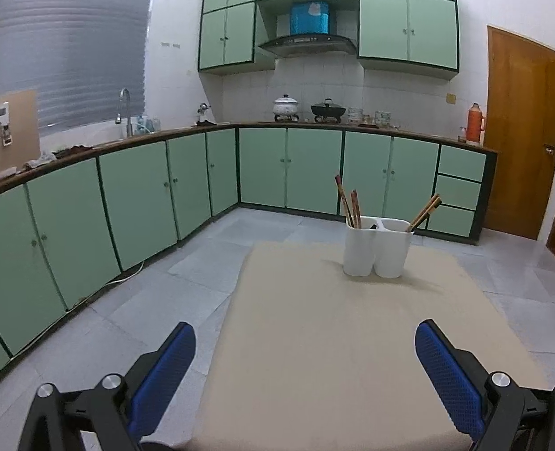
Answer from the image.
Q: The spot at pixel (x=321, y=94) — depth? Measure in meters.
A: Around 2.425 meters.
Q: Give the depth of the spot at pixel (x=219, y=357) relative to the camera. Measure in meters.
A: It's about 0.400 meters away.
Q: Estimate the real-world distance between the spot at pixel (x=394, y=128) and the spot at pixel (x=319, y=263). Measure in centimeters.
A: About 186.4 centimeters apart.
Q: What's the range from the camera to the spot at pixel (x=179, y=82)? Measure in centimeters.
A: 223.1 centimeters.
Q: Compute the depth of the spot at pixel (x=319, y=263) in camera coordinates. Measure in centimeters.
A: Close to 66.6 centimeters.
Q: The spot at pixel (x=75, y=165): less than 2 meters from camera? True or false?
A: True.
